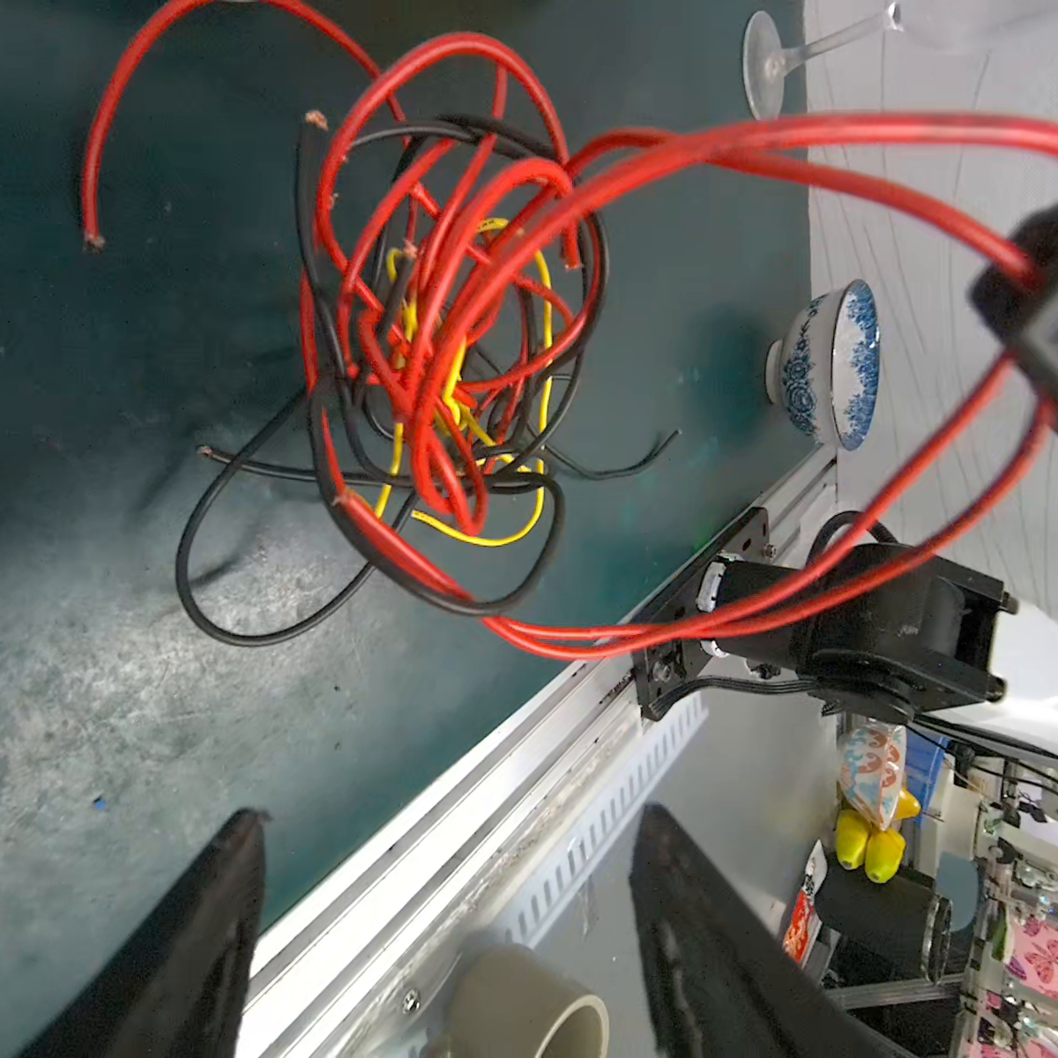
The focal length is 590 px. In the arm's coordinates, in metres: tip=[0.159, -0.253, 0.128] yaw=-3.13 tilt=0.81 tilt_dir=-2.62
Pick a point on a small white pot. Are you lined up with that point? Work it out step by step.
Small white pot: pixel (523, 1011)
Going straight down, the gripper lands at: (170, 654)
Offset right in the picture ≈ 0.120 m
Offset up in the picture ≈ -0.162 m
Picture right, in the arm's axes = (cos(yaw), sin(yaw)) = (cos(-3.13), sin(-3.13)) = (-1.000, -0.012)
Picture up, in the arm's axes = (-sin(yaw), cos(yaw)) = (0.012, -1.000)
Move = offset right · picture right + offset up · picture up = 0.120 · (-1.000, -0.012) + (-0.162) · (0.012, -1.000) = (-0.122, 0.161) m
Target = tip + move = (0.159, -0.253) + (-0.122, 0.161) = (0.037, -0.092) m
Distance to move = √((-0.122)² + 0.161²) = 0.202 m
Lined up (within 0.02 m)? 0.202 ≥ 0.02, so no
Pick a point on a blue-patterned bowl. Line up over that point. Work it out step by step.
Blue-patterned bowl: pixel (823, 361)
Going straight down, the gripper lands at: (170, 654)
Offset right in the picture ≈ 0.417 m
Offset up in the picture ≈ 0.111 m
Picture right, in the arm's axes = (cos(yaw), sin(yaw)) = (cos(-3.13), sin(-3.13)) = (-1.000, -0.012)
Picture up, in the arm's axes = (-sin(yaw), cos(yaw)) = (0.012, -1.000)
Move = offset right · picture right + offset up · picture up = 0.417 · (-1.000, -0.012) + 0.111 · (0.012, -1.000) = (-0.416, -0.116) m
Target = tip + move = (0.159, -0.253) + (-0.416, -0.116) = (-0.257, -0.369) m
Distance to move = √((-0.416)² + (-0.116)²) = 0.432 m
Lined up already (within 0.02 m)? 0.432 ≥ 0.02, so no
